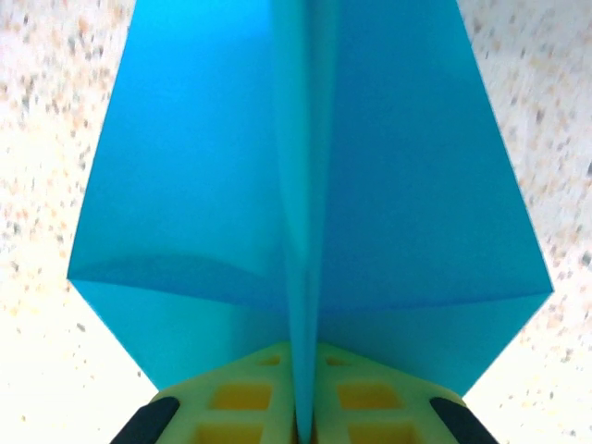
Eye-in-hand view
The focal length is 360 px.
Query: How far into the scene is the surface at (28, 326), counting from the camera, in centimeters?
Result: 14.4 cm or so.
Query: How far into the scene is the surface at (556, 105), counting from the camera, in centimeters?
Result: 11.7 cm or so.
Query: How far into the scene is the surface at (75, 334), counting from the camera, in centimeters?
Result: 14.3 cm or so.
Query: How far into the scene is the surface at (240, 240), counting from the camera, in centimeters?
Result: 8.9 cm or so.
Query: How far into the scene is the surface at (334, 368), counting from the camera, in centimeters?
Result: 7.4 cm or so.
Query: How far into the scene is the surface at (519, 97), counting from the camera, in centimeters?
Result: 11.8 cm or so.
